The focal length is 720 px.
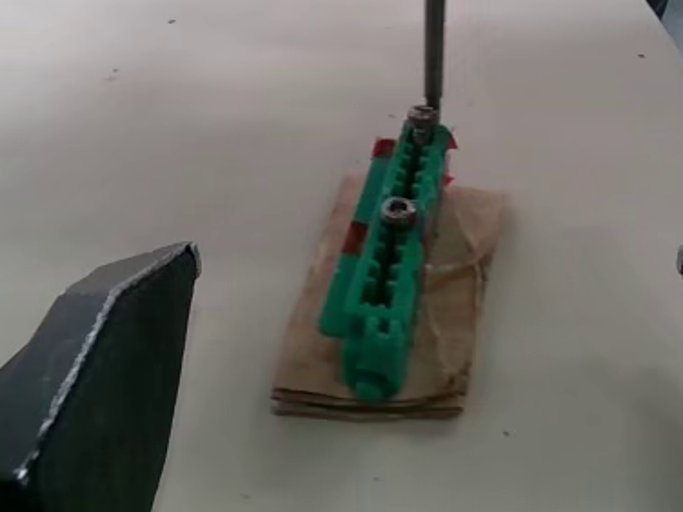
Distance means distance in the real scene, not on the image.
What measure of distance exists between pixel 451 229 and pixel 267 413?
0.136ft

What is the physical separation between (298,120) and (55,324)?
86mm

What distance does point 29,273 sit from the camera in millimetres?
125

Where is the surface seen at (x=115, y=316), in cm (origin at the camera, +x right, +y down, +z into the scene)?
(-2.5, 0.7, 8.0)

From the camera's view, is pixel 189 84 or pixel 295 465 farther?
pixel 189 84

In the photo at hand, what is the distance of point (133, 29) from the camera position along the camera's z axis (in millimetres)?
185

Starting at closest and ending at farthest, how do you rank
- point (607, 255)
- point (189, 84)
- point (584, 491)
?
point (584, 491) < point (607, 255) < point (189, 84)

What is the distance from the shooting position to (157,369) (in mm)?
92

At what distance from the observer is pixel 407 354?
99 millimetres

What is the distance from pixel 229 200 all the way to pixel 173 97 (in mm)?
40

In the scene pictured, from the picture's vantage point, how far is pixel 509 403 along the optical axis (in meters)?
0.101

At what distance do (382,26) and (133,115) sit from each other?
6.5 cm

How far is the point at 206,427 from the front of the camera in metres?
0.102

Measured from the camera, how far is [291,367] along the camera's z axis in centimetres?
10.5

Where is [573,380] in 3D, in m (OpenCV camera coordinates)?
(0.034, 0.018, 0.103)

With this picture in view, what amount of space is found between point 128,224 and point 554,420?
0.081 meters

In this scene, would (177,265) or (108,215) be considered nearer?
(177,265)

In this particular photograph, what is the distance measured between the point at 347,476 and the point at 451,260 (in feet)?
0.120

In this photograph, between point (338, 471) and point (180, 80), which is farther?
point (180, 80)

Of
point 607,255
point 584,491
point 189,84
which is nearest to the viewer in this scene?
point 584,491

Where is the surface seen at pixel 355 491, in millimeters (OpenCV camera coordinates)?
(2, 30, 94)

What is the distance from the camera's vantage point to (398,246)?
3.94 inches

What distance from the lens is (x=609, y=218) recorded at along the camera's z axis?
4.93 inches
